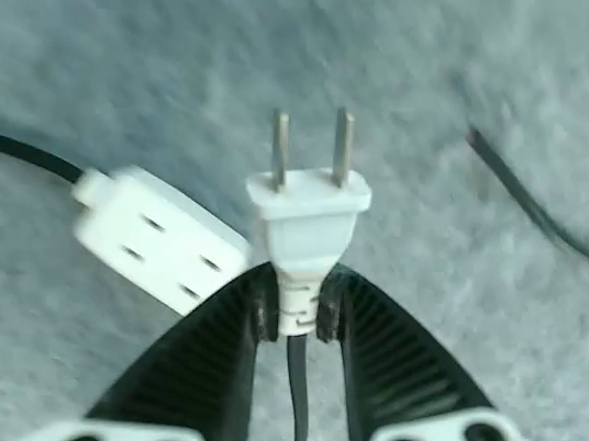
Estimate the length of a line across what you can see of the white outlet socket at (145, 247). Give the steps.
True size ≈ 3.2 cm
Opposite edges: (125, 278), (182, 193)
Size in pixels = sqrt((182 - 125)^2 + (278 - 193)^2) = 102 px
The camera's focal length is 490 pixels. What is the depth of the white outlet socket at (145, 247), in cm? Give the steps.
Depth = focal length * true size / size in pixels = 490 * 3.2 / 102 = 15.4 cm
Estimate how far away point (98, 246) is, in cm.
15.7
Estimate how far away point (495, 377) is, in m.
0.201
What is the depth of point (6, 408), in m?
0.183
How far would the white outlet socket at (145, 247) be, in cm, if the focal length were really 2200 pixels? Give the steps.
Depth = focal length * true size / size in pixels = 2200 * 3.2 / 102 = 69.0 cm
